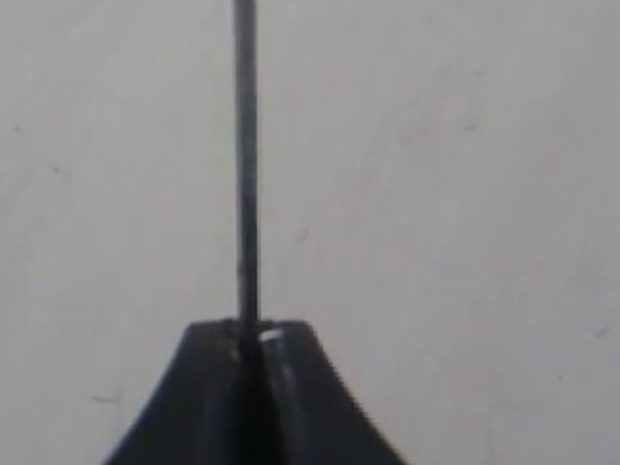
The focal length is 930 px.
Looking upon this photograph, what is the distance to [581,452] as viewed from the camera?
0.880 feet

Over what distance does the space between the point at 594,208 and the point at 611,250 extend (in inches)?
0.47

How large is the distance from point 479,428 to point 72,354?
11.8 cm

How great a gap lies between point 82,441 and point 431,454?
0.102 m

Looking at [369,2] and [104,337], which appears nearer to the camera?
[369,2]

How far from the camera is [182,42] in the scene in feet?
0.838

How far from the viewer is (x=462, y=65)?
9.86 inches

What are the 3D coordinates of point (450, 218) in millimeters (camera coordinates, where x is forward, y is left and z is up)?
(259, -38, 4)

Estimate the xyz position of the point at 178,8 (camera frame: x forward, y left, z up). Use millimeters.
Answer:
(254, 37, 63)

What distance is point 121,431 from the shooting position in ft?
0.918

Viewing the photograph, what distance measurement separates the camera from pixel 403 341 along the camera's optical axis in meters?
0.267

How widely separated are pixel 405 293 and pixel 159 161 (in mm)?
78

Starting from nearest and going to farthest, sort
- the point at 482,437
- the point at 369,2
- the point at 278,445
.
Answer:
1. the point at 278,445
2. the point at 369,2
3. the point at 482,437

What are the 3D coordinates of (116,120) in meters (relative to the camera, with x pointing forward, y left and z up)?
(0.261, 0.055, 0.032)

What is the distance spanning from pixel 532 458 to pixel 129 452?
8.00 inches

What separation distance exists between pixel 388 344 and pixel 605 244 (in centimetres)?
6.4

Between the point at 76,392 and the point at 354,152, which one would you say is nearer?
the point at 354,152

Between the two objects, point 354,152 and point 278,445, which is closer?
point 278,445

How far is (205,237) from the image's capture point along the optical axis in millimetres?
266

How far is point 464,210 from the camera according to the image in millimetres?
258

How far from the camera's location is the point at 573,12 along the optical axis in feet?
0.805

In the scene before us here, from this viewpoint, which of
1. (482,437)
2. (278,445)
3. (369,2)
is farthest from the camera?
(482,437)

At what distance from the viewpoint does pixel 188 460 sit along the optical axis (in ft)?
0.278
